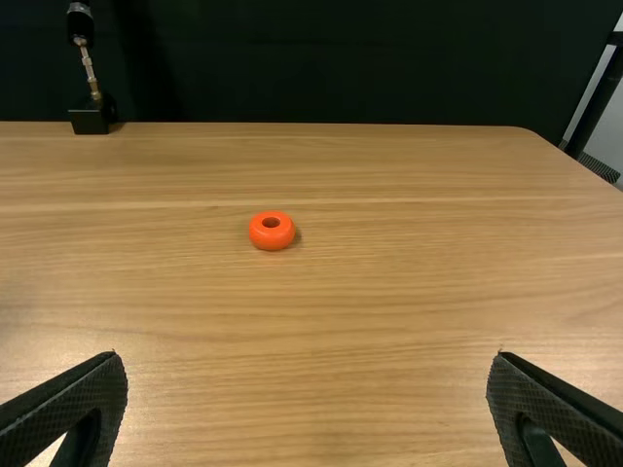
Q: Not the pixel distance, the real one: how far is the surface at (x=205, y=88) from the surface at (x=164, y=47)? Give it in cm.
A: 9cm.
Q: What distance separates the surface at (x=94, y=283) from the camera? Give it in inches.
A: 12in.
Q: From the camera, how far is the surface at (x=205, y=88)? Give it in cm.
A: 68cm.
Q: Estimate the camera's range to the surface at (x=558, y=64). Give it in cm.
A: 70cm.
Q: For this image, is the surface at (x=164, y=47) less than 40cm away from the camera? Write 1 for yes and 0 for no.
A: 0
